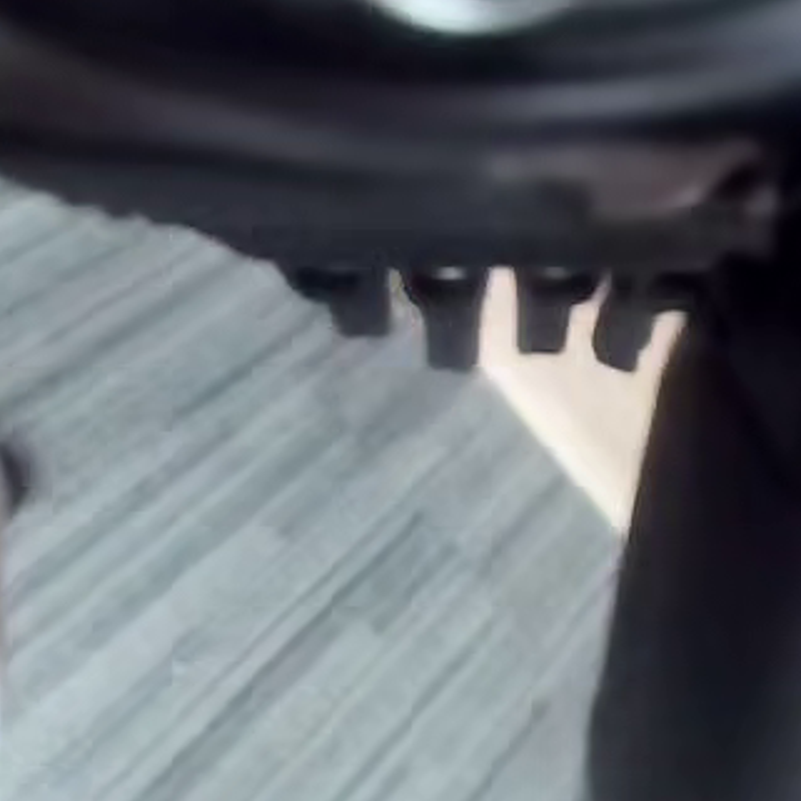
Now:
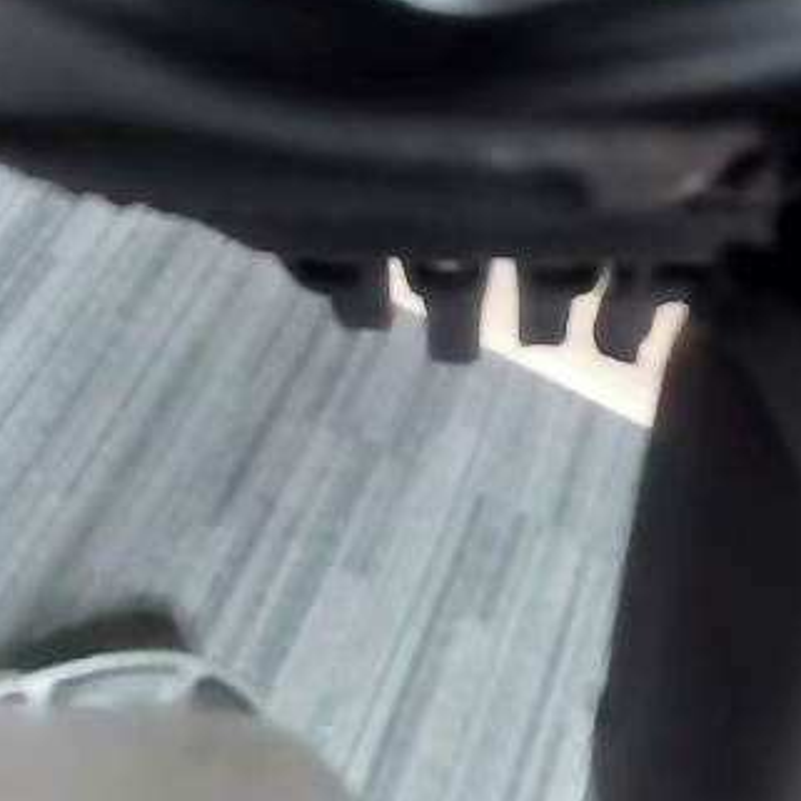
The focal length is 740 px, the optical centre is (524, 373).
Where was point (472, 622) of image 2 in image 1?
[365, 627]
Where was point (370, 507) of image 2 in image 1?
[318, 477]
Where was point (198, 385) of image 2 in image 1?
[213, 297]
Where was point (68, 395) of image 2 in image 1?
[93, 254]
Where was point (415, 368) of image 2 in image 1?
[415, 367]
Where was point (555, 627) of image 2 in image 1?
[439, 666]
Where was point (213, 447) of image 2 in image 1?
[200, 358]
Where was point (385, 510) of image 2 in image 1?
[330, 485]
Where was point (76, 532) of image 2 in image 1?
[39, 380]
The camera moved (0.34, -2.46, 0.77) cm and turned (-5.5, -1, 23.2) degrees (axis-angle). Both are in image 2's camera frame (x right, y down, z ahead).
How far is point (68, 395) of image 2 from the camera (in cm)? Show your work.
In image 1: (93, 254)
Lens distortion: small
Corrected for the turn = (93, 254) rotated by (5.5, 1, -23.2) degrees = (80, 362)
Shift in y = 362 - 395 = -33 px
Pixels from centre = 362 - 373 = -11 px
Depth = (focal length * move down - pixels from centre * move ahead) / shift = (740 * (-2.46) - (-11) * 0.77) / (-33) = (-1820.4 - (-8.47)) / (-33) = -1811.93 / (-33) = 54.9 cm
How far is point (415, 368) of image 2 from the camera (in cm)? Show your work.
In image 1: (415, 367)
Lens distortion: small
Corrected for the turn = (415, 367) rotated by (5.5, 1, -23.2) degrees = (420, 339)
Shift in y = 339 - 368 = -29 px
Pixels from centre = 339 - 373 = -34 px
Depth = (focal length * move down - pixels from centre * move ahead) / shift = (740 * (-2.46) - (-34) * 0.77) / (-29) = (-1820.4 - (-26.18)) / (-29) = -1794.22 / (-29) = 61.9 cm
